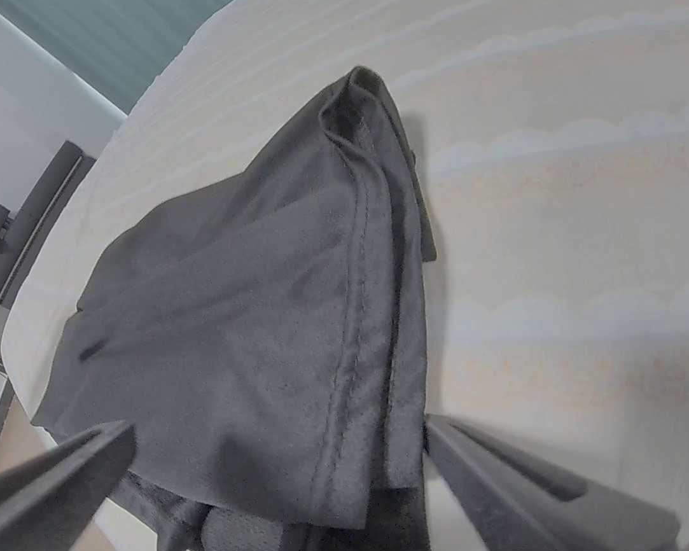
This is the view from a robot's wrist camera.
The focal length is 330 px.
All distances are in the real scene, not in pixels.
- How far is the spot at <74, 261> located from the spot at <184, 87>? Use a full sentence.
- The estimated distance from the spot at <184, 87> to the spot at <74, 261> is 0.398 m.
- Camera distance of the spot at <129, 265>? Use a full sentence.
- Relative to the camera, the spot at <129, 265> sits at a depth of 0.220 m.
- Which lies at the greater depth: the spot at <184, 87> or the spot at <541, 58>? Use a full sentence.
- In terms of distance to the camera, between the spot at <184, 87> and the spot at <541, 58> the larger belongs to the spot at <184, 87>.
